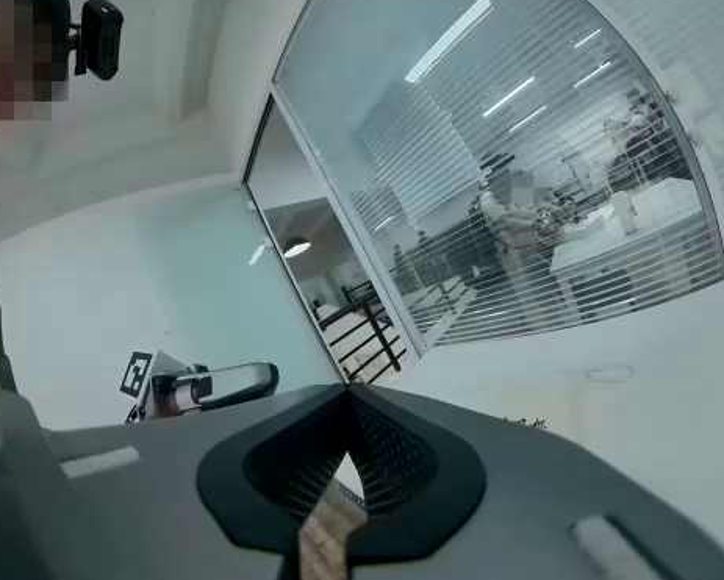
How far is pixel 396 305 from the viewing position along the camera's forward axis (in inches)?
40.44

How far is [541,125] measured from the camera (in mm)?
425

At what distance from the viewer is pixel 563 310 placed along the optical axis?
0.557 metres

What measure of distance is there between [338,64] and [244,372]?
1.078 metres

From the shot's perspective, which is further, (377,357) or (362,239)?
(377,357)

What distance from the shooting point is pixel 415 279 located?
3.073ft

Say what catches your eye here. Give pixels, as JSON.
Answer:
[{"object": "bag", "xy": [610, 374]}]

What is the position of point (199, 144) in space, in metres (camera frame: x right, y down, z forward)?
(-1.403, -1.238, 1.568)

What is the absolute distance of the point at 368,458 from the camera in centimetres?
9.1

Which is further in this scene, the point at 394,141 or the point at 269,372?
the point at 394,141

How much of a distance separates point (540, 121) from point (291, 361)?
1780 mm

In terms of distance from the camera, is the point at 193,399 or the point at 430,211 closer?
the point at 193,399

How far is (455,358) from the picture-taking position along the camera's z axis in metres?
0.783

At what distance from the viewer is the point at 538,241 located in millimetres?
560

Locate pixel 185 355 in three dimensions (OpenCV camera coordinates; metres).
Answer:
(-1.112, 0.434, 1.269)

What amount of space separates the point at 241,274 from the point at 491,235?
1556 millimetres

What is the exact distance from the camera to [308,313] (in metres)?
1.769

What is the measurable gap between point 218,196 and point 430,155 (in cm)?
166.1
